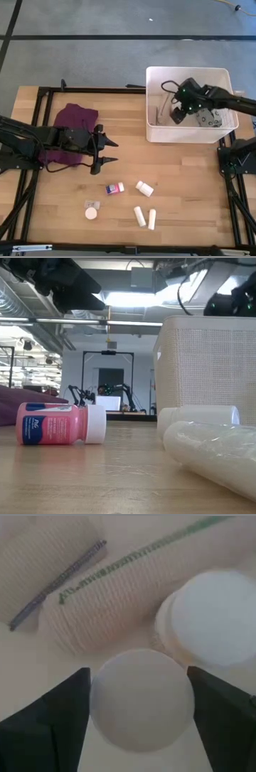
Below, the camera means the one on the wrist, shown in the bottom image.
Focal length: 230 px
Width across the round white container at 141,699, please. Answer: roughly 0.041 m
How much distance separates the camera from the beige roll at 123,594? Answer: roughly 0.154 m
